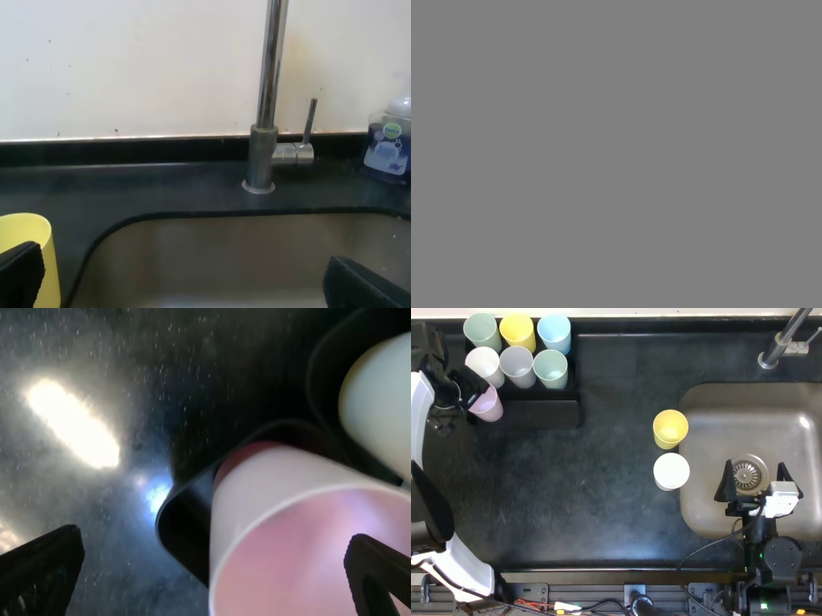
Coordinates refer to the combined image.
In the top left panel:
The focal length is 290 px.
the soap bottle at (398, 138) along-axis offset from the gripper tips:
266mm
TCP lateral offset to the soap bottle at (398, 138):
Right 250mm
